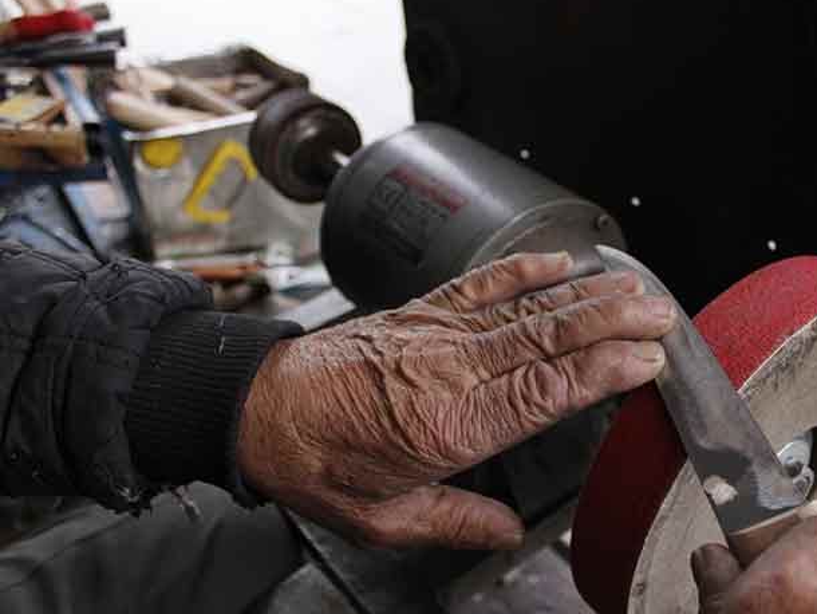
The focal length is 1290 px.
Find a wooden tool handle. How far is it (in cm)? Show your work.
Position in the image: (149, 113)
Endpoints: (106, 105), (210, 117)
Size in the image = sqrt((210 - 106)^2 + (117 - 105)^2) = 105 px
Real size ≈ 11.7 cm
Distance from the camera = focal length * real size / size in the image = 1290 * 11.7 / 105 = 143.7 cm
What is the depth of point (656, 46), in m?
0.842
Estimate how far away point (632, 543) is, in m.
0.680
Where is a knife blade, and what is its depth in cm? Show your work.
Position in the image: (717, 422)
Endpoints: (604, 246), (768, 519)
Size in the image = sqrt((768 - 604)^2 + (519 - 246)^2) = 318 px
Real size ≈ 15.7 cm
Distance from the camera = focal length * real size / size in the image = 1290 * 15.7 / 318 = 63.7 cm
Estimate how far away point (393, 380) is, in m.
0.689
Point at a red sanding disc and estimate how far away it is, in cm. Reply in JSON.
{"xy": [788, 386], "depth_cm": 69.3}
